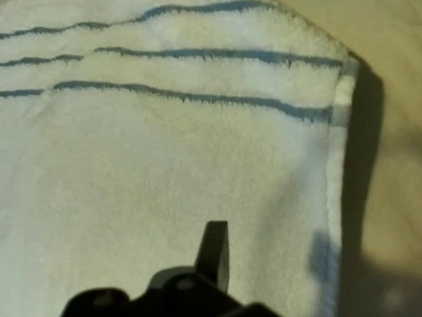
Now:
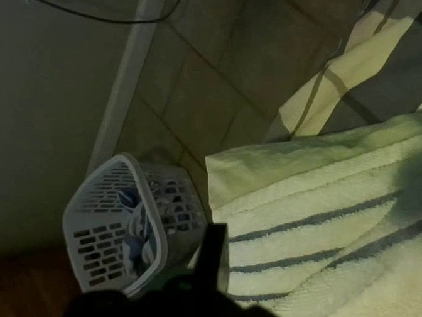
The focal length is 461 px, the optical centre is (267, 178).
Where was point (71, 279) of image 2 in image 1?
out of view
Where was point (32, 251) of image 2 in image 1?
out of view
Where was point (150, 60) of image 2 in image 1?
out of view
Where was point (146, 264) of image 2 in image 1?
out of view
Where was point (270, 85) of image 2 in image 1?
hidden
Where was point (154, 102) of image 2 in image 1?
hidden
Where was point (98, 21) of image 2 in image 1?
out of view
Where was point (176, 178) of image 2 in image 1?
hidden
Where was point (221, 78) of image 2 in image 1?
hidden
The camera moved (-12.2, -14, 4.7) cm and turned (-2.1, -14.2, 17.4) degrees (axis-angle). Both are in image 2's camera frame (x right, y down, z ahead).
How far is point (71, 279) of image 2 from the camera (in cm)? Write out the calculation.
In image 1: out of view, so can't triangulate
Depth by eye ≈ 196.6 cm
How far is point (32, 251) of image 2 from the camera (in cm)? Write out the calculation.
In image 1: out of view, so can't triangulate
Depth by eye ≈ 199.4 cm
